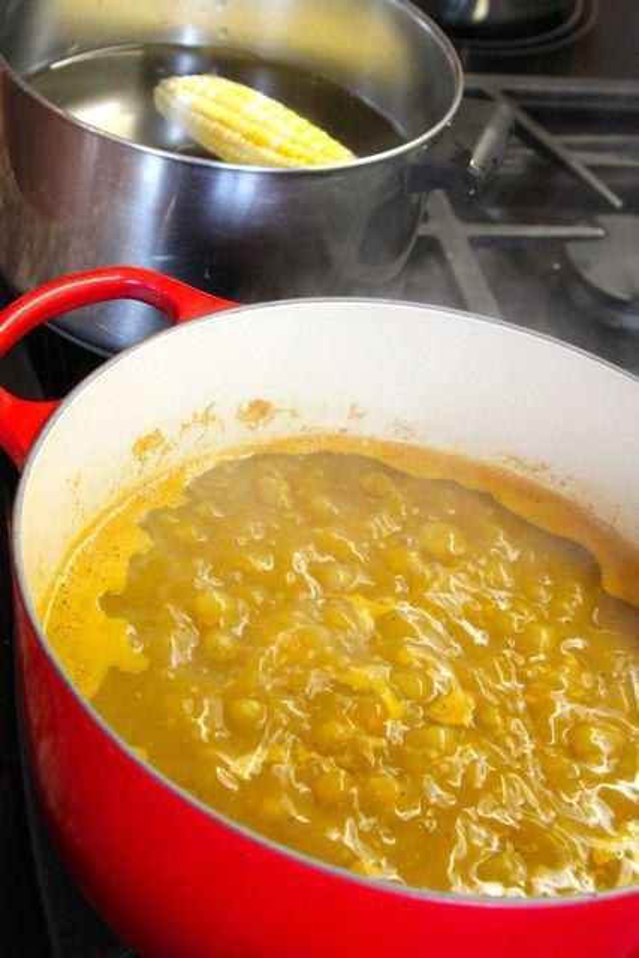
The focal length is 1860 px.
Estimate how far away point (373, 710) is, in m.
0.93
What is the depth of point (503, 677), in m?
0.97
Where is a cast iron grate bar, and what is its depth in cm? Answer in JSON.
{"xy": [482, 234], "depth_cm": 128.5}
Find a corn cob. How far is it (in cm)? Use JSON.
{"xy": [244, 123], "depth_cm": 118.8}
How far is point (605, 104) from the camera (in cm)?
143.1
